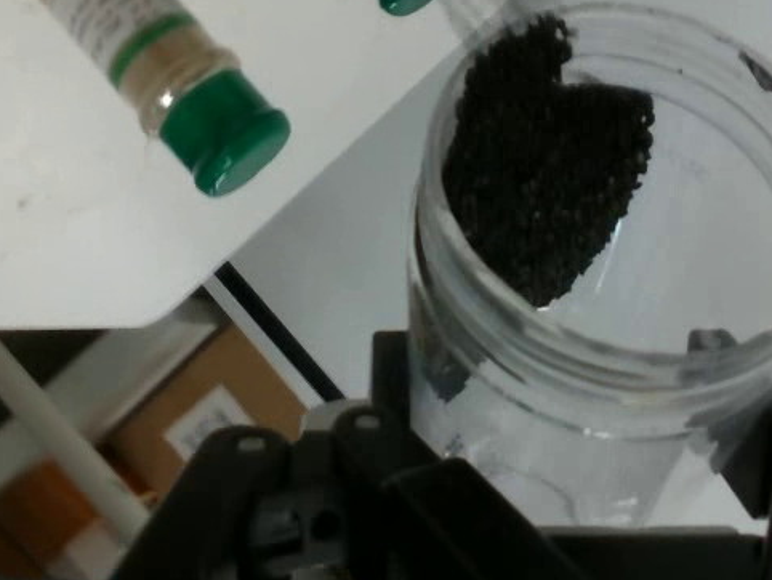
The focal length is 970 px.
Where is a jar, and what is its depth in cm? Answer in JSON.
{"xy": [184, 84], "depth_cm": 29.4}
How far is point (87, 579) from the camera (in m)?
1.111
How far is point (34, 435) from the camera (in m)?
1.060
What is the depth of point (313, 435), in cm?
14.8
